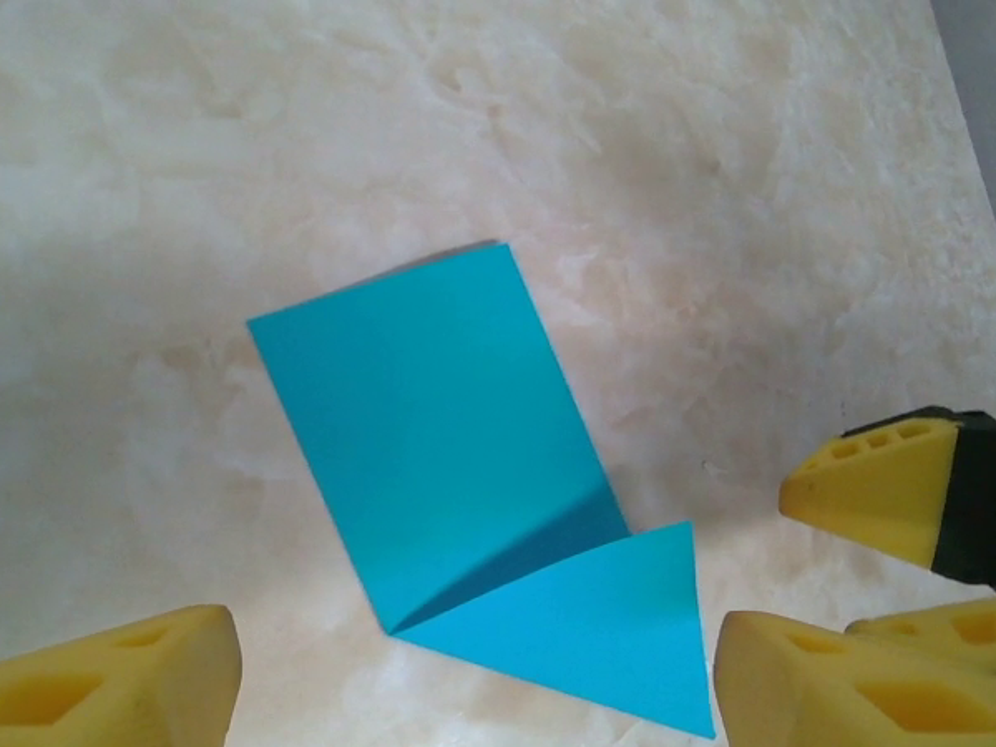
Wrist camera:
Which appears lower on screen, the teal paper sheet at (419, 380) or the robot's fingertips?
The robot's fingertips
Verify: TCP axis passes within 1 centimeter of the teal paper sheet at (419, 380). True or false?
False
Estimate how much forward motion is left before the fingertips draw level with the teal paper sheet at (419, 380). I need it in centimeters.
11.9
